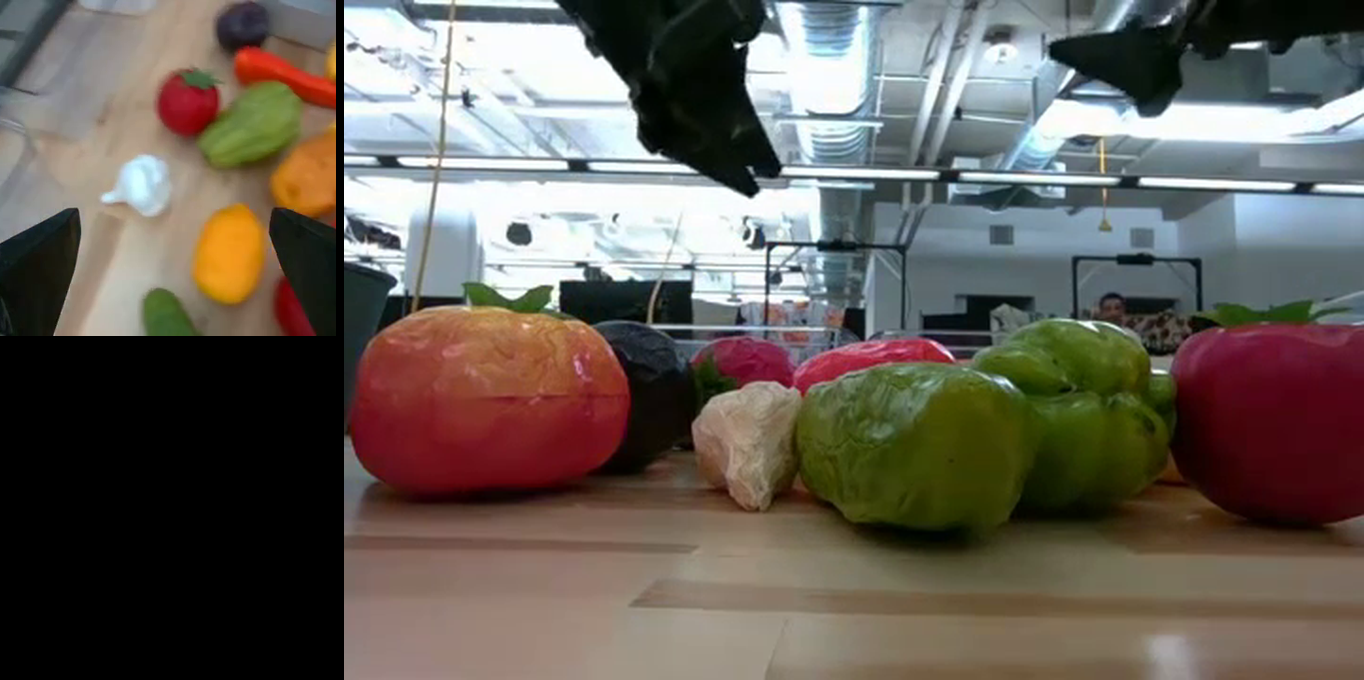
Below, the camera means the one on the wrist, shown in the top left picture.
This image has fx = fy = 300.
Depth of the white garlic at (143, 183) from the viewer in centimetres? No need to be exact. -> 27
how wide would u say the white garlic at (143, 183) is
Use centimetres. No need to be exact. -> 5
